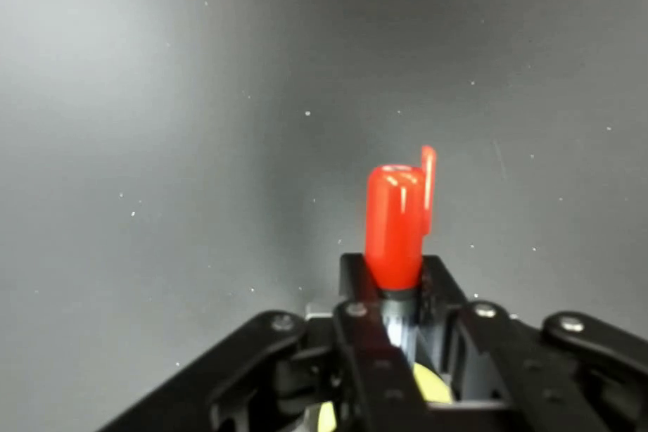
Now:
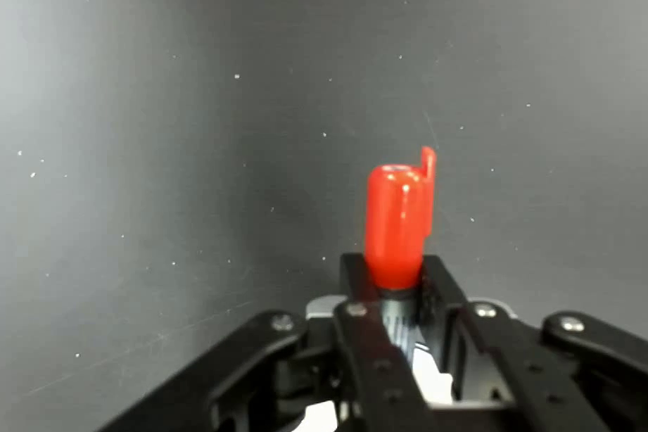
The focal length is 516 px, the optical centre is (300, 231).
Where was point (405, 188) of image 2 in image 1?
moved
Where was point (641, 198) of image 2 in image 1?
out of view
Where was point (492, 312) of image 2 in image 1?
on the gripper
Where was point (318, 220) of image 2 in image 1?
hidden
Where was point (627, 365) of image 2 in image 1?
on the gripper
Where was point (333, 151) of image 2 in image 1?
hidden
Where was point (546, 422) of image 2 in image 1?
on the gripper
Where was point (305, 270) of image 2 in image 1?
hidden
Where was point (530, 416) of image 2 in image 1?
on the gripper
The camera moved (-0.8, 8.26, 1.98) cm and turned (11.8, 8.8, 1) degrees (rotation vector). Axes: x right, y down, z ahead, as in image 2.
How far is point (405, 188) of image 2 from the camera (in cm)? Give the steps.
In image 1: it moved, so can't triangulate
Depth by eye ≈ 15.4 cm
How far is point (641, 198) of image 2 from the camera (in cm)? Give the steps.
In image 1: out of view, so can't triangulate
Depth by eye ≈ 33.4 cm
